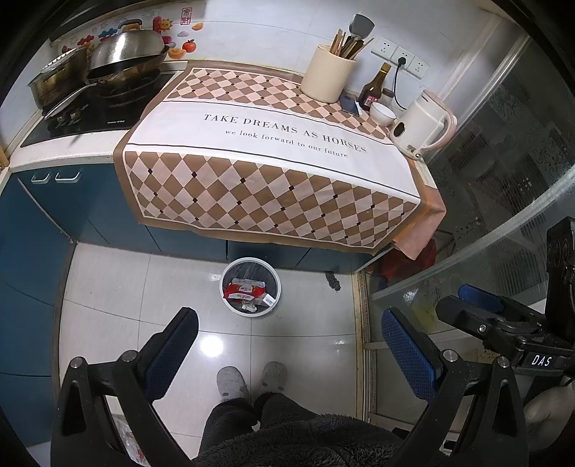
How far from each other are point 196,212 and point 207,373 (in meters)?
0.711

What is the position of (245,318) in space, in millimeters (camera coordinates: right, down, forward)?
(-193, 359, 963)

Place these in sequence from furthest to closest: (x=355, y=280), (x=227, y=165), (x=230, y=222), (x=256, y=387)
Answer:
(x=355, y=280) → (x=256, y=387) → (x=230, y=222) → (x=227, y=165)

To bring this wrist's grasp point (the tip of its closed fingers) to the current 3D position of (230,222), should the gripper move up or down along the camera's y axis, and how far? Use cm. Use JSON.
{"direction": "up", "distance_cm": 8.6}

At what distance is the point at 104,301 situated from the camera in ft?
2.591

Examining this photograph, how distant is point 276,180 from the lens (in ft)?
1.539

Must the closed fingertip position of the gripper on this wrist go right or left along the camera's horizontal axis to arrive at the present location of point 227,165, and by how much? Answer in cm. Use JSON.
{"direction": "left", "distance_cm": 12.2}

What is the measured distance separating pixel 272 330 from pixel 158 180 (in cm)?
80.1

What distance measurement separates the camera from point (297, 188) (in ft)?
1.614

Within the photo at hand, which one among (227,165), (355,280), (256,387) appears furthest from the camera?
(355,280)

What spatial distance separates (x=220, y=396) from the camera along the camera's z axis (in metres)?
0.760

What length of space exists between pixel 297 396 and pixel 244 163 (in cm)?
97.0

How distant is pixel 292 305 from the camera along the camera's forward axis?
41.20 inches

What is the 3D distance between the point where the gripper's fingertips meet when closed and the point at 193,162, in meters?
0.394

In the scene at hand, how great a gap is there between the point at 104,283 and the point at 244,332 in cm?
77.0

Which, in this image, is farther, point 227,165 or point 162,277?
point 162,277

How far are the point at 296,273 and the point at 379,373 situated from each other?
28.30 inches

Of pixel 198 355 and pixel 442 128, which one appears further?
pixel 198 355

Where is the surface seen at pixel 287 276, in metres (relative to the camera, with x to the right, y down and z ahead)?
(0.002, 0.179, 1.117)

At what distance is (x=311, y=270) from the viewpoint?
1.145 metres

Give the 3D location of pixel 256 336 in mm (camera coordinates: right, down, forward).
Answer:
(-139, 437, 937)

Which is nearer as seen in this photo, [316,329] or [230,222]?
[230,222]

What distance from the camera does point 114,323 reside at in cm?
76.2

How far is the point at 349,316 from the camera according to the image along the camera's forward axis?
108.5cm

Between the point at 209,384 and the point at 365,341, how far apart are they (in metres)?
0.803

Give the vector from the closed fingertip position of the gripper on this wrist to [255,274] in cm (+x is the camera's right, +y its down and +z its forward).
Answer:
(-13.6, 10.9, 81.2)

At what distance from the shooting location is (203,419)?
68.1 centimetres
